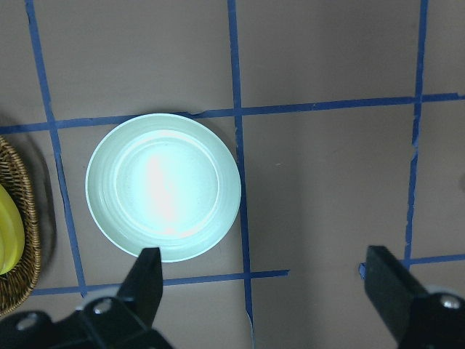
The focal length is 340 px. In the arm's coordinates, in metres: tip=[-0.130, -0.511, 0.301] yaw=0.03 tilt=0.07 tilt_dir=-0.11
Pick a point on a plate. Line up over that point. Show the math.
Plate: pixel (163, 182)
Where the gripper would land: (237, 154)
Offset right in the picture ≈ -0.098 m
Offset up in the picture ≈ -0.033 m
Picture right, in the arm's axes = (cos(yaw), sin(yaw)) = (cos(0.03), sin(0.03)) = (1.000, 0.030)
Picture up, in the arm's axes = (-sin(yaw), cos(yaw)) = (-0.030, 1.000)
Move = offset right × picture right + offset up × picture up = -0.098 × (1.000, 0.030) + (-0.033) × (-0.030, 1.000) = (-0.097, -0.036) m
Target = tip + move = (-0.130, -0.511) + (-0.097, -0.036) = (-0.227, -0.547) m
Length of the move = √((-0.097)² + (-0.036)²) = 0.103 m
Lined up already (within 0.02 m)? 0.103 ≥ 0.02, so no
